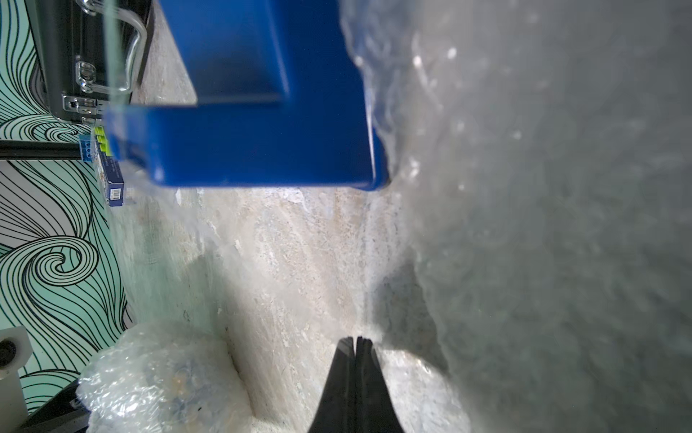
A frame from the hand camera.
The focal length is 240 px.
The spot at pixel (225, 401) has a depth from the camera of 172 millimetres.
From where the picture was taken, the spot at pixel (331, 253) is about 113 millimetres away.
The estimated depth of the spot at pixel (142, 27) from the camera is 211 millimetres.
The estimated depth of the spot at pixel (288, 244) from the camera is 131 millimetres.
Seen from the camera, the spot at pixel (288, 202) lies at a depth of 127 millimetres.
